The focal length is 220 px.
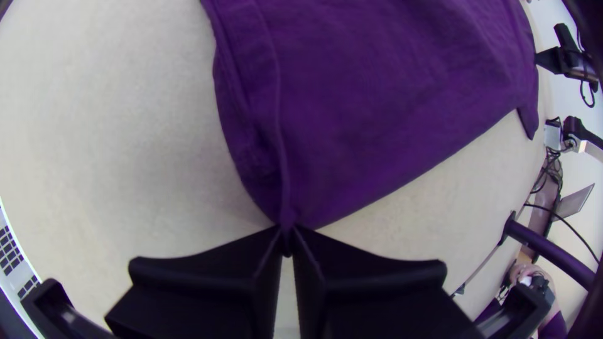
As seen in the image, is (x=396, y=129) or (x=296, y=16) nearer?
(x=296, y=16)

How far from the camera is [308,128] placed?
10.3 centimetres

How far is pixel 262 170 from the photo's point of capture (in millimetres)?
103

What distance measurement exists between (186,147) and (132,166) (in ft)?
0.111

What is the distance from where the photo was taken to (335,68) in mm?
100

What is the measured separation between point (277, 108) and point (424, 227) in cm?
14.6

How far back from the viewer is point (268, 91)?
95mm

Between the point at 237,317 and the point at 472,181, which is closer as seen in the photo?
the point at 237,317

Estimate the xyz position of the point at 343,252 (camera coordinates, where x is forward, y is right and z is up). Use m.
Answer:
(0.062, 0.018, -0.024)

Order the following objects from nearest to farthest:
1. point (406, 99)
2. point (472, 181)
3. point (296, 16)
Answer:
point (296, 16) < point (406, 99) < point (472, 181)

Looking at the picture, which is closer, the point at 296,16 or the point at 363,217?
the point at 296,16

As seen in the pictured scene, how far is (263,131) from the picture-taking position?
0.320 feet

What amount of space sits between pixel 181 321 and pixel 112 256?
12.2 centimetres

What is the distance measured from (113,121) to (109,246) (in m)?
0.080

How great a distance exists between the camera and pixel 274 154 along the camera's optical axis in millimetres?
102

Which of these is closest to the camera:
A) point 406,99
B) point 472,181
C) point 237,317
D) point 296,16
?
point 237,317

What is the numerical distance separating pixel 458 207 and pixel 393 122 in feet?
0.401

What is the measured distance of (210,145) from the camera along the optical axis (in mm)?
99

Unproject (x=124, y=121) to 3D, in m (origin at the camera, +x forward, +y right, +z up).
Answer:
(0.087, -0.084, 0.027)

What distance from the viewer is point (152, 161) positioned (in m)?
0.095

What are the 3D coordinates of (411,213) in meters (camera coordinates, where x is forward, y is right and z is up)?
(0.137, 0.091, -0.029)

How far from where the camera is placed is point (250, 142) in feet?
0.322

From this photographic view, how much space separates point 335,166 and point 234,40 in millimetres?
80
